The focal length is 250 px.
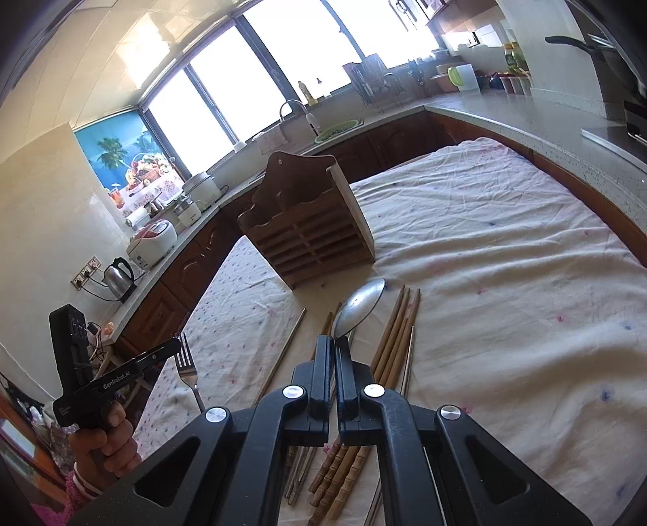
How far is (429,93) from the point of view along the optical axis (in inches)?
46.41

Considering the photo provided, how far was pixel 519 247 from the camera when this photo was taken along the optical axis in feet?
0.701

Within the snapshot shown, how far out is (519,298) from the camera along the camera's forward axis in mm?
180

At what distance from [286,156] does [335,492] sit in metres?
0.378

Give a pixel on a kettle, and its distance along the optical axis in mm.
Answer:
(119,277), 1057 mm

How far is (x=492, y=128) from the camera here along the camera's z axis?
1.349ft

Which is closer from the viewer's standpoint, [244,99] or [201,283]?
[201,283]

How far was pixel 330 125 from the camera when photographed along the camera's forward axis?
1.538 meters

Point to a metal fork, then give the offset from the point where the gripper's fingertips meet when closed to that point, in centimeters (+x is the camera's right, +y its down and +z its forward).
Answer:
(187, 360), offset (-16.3, 5.8, 11.2)

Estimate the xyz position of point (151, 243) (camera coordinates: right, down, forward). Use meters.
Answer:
(-0.969, -0.186, 1.103)

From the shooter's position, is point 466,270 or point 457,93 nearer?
point 466,270

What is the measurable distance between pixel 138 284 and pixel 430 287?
1.508 metres

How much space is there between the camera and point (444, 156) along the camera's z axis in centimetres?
46.7

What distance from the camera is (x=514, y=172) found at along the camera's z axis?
31.0 centimetres

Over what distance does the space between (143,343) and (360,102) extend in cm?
191.6

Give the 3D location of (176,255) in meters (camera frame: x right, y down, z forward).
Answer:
(-0.815, -0.120, 1.155)

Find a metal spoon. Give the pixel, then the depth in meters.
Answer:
(361, 304), 0.117 meters

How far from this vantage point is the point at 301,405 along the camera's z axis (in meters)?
0.075

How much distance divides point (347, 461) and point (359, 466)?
0.036 feet

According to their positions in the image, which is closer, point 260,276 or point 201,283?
point 260,276
